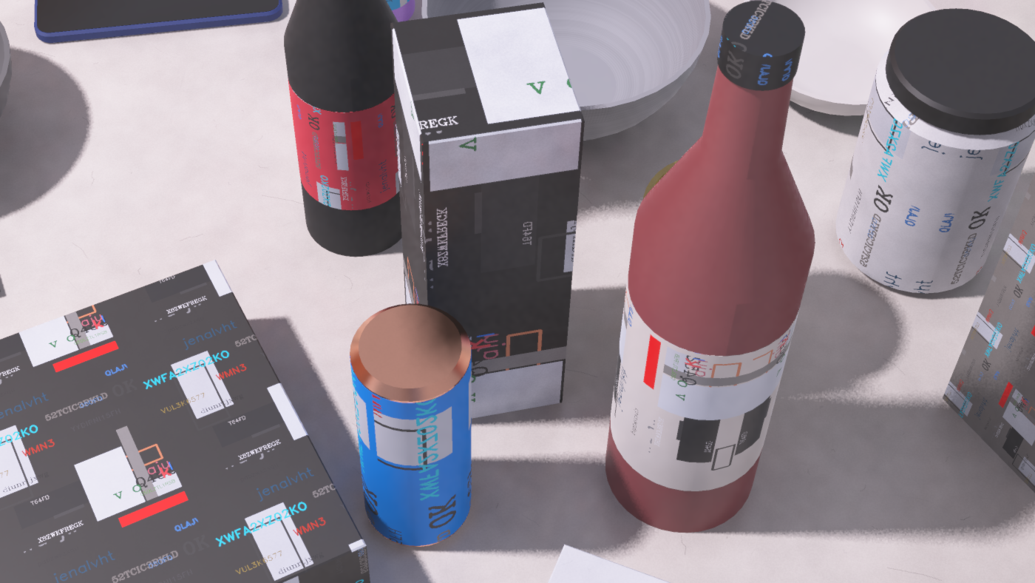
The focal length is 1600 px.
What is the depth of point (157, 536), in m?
0.727
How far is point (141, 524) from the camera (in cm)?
73.1
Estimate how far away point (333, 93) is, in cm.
79.9
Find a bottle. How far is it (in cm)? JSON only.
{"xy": [713, 292], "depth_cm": 64.8}
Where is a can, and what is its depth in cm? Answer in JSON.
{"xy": [413, 422], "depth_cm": 69.6}
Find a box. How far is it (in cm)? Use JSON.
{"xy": [491, 191], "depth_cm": 69.7}
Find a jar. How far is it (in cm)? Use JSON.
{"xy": [939, 150], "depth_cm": 80.0}
